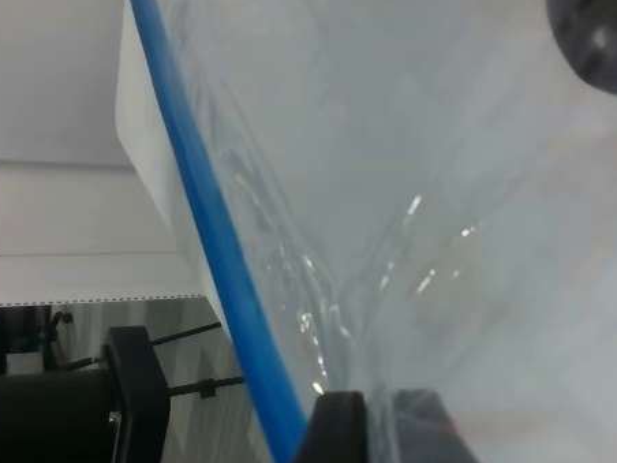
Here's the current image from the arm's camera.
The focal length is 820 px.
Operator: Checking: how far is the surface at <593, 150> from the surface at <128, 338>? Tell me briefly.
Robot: About 44.8 centimetres apart.
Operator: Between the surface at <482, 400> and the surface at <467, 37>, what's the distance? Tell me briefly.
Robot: That's roughly 14.1 centimetres.
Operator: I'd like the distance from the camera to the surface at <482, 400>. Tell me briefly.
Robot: About 30.6 centimetres from the camera.
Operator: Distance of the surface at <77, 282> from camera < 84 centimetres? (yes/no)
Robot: No
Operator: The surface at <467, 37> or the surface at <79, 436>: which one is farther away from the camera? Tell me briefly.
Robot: the surface at <79, 436>
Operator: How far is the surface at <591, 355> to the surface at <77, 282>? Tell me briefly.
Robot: approx 140.5 centimetres
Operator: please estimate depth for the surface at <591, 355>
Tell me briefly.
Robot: Around 26.3 centimetres.
